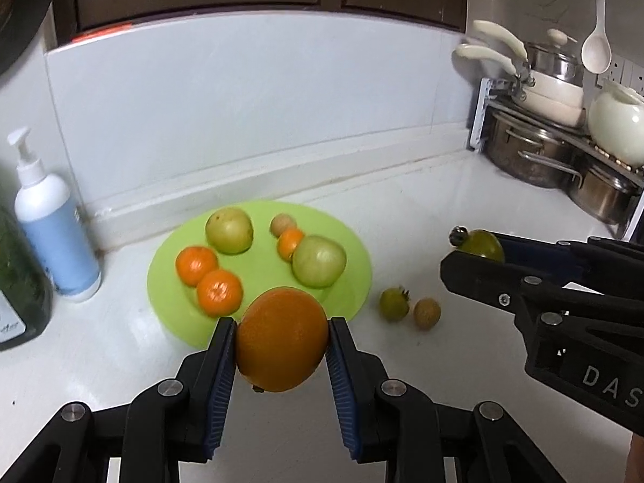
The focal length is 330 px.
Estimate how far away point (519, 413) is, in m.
0.193
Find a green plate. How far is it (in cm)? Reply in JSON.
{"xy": [259, 268], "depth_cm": 34.0}
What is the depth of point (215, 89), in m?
0.350
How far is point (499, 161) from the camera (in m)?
0.552
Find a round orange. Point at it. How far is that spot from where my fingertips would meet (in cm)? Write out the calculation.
Where the fingertips would meet: pixel (280, 328), depth ~ 13.1 cm
Round orange: pixel (220, 290), depth ~ 27.4 cm
Ahead = object depth - fingertip depth = 27.4 - 13.1 = 14.3 cm
Right of the fingertips ~ -5.1 cm
Down from the fingertips ~ 0.6 cm
Total distance = sqrt(ahead**2 + right**2 + down**2) = sqrt(14.3**2 + (-5.1)**2 + 0.6**2) = 15.2 cm
